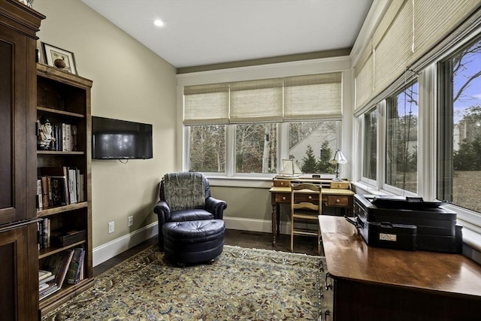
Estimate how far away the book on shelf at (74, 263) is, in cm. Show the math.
Opposite edges: (76, 248), (74, 284)
Physical span: about 32.4 cm
Span in the image = sqrt((76 - 74)^2 + (284 - 248)^2) = 36 px
Focal length: about 230 px
Depth = focal length * physical span / span in the image = 230 * 32.4 / 36 = 207.0 cm
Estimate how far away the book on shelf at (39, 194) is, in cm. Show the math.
Opposite edges: (38, 178), (40, 209)
Physical span: about 25.1 cm
Span in the image = sqrt((40 - 38)^2 + (209 - 178)^2) = 31 px
Depth = focal length * physical span / span in the image = 230 * 25.1 / 31 = 186.2 cm
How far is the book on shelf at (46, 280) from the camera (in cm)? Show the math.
Opposite edges: (39, 280), (54, 277)
Physical span: about 12.9 cm
Span in the image = sqrt((54 - 39)^2 + (280 - 277)^2) = 15 px
Depth = focal length * physical span / span in the image = 230 * 12.9 / 15 = 197.8 cm
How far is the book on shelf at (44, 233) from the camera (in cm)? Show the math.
Opposite edges: (44, 218), (44, 248)
Physical span: about 25.5 cm
Span in the image = 248 - 218 = 30 px
Depth = focal length * physical span / span in the image = 230 * 25.5 / 30 = 195.5 cm
